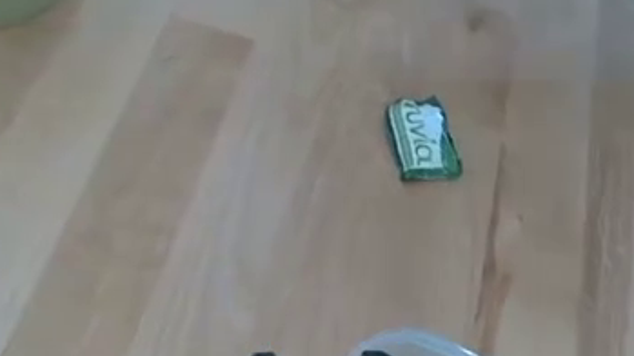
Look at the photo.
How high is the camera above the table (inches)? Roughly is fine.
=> 9
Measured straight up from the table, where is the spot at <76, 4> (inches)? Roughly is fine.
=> 0
